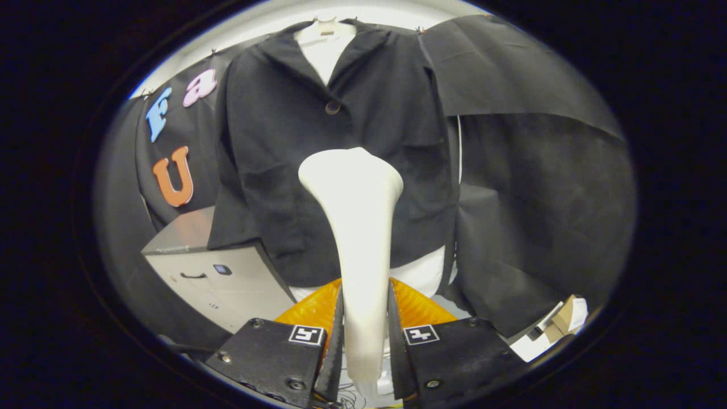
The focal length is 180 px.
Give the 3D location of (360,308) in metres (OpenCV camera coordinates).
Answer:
(-0.006, 0.080, 0.107)

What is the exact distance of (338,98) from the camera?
0.754 ft

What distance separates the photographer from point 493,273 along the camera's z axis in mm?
806

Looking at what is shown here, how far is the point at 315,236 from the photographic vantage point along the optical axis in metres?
0.273

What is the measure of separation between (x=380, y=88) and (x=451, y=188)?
0.261m

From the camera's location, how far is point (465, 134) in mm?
771

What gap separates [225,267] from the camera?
0.274 m

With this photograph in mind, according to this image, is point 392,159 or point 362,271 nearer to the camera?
point 362,271

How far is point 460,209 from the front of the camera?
960 mm

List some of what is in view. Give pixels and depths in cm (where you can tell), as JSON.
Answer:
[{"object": "dark jacket", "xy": [272, 147], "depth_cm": 22.4}, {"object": "white garment steamer", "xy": [358, 227], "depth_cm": 13.1}, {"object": "grey box", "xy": [221, 278]}]

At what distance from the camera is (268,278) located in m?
0.306

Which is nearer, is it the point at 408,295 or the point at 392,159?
the point at 408,295

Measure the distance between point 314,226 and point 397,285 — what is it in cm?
18.2

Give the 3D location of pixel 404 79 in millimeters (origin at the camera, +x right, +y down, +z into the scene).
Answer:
(65, -265, 246)

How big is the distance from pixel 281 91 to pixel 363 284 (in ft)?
1.018

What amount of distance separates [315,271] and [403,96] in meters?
0.374

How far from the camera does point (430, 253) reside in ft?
1.174

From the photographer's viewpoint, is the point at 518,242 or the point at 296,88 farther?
the point at 518,242
